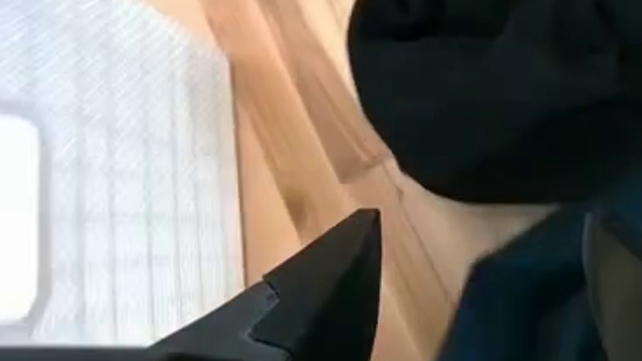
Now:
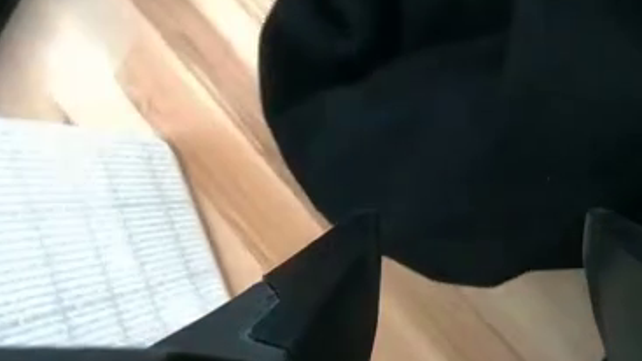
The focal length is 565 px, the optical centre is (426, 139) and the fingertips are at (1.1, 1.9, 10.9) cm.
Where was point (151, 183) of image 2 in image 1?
[211, 82]
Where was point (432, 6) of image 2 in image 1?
[459, 13]
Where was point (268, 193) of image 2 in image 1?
[292, 116]
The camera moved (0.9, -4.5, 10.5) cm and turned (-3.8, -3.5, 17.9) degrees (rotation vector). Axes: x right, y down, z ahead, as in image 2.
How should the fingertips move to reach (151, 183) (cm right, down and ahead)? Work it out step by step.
In image 1: (211, 82)
Lens distortion: small
With the camera's turn undone = (211, 82) rotated by (3.8, 3.5, -17.9) degrees = (236, 109)
Disparity in x = 236 - 151 = 85 px
Pixels from centre = 236 - 426 = -190 px
Depth = (focal length * move right - pixels from centre * move ahead) / disparity = (565 * 0.9 - (-190) * 10.5) / 85 = (508.5 - (-1995)) / 85 = 2503.5 / 85 = 29.5 cm
Right of the camera = (x - centre x) * depth / focal length = (151 - 426) * 29.5 / 565 = -14.4 cm
Down from the camera = (y - centre y) * depth / focal length = (183 - 139) * 29.5 / 565 = 2.3 cm
Offset = (right, down, depth) - fingertips = (-14.4, 2.3, 29.5) - (1.1, 1.9, 10.9) = (-15.5, 0.4, 18.6) cm
If I closed now, would that point be between the fingertips? no
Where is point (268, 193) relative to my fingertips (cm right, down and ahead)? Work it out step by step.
In image 1: (292, 116)
Lens distortion: small
With the camera's turn undone = (292, 116) rotated by (3.8, 3.5, -17.9) degrees = (321, 116)
Disparity in y = 116 - 193 = -77 px
Pixels from centre = 116 - 139 = -23 px
Depth = (focal length * move down - pixels from centre * move ahead) / disparity = (565 * (-4.5) - (-23) * 10.5) / (-77) = (-2542.5 - (-241.5)) / (-77) = -2301 / (-77) = 29.9 cm
Right of the camera = (x - centre x) * depth / focal length = (268 - 426) * 29.9 / 565 = -8.4 cm
Down from the camera = (y - centre y) * depth / focal length = (193 - 139) * 29.9 / 565 = 2.9 cm
Offset = (right, down, depth) - fingertips = (-8.4, 2.9, 29.9) - (1.1, 1.9, 10.9) = (-9.5, 1.0, 19.0) cm
If I closed now, would that point be between the fingertips? no
